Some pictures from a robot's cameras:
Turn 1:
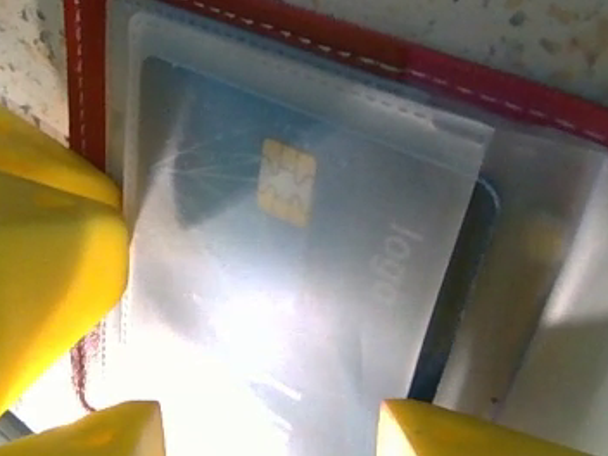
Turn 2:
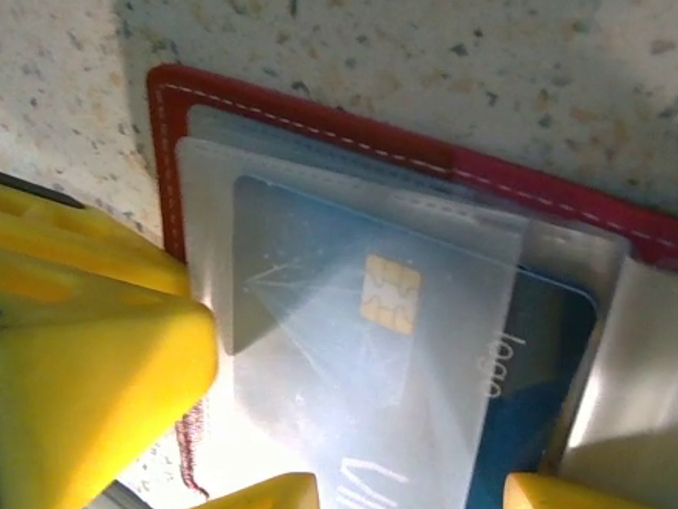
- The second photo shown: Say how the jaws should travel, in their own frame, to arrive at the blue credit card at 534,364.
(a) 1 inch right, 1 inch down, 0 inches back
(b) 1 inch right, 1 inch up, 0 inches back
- (b) 1 inch right, 1 inch up, 0 inches back
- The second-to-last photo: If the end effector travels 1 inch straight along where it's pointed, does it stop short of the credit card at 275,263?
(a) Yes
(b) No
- (b) No
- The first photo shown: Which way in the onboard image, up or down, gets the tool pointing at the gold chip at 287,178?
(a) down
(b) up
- (b) up
